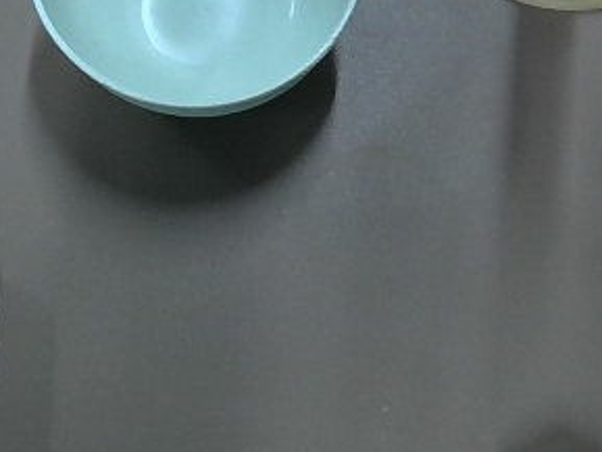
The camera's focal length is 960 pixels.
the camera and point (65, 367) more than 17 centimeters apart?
Yes
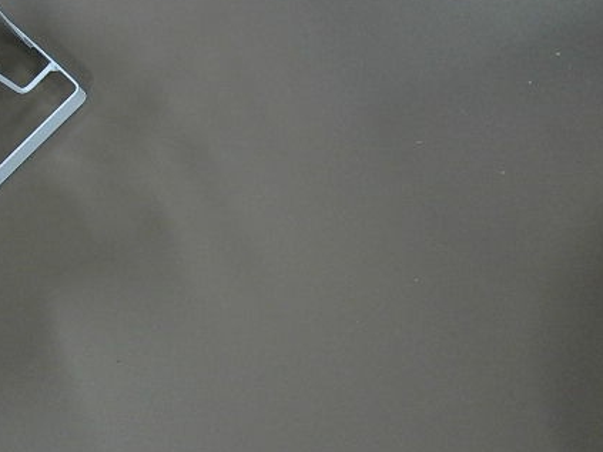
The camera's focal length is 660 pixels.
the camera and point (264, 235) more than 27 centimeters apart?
Yes
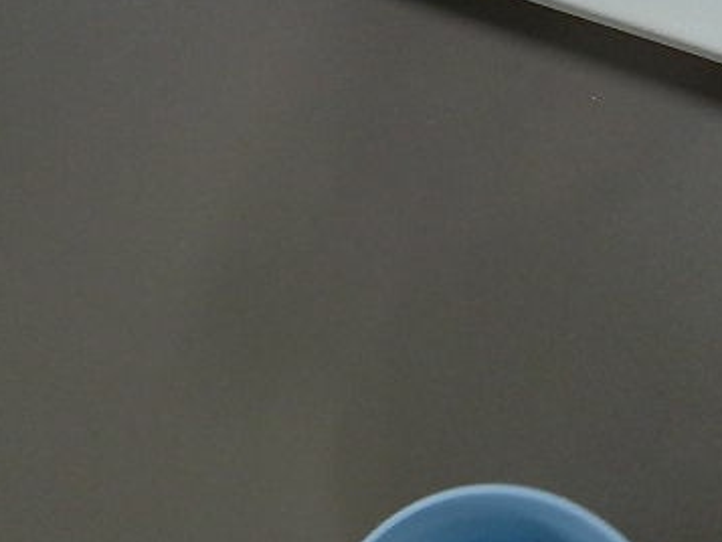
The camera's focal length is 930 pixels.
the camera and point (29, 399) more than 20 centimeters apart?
Yes
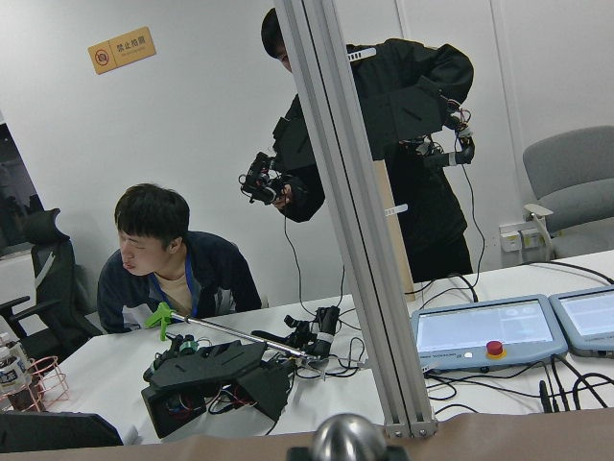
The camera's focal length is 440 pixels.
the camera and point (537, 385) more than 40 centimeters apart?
Yes
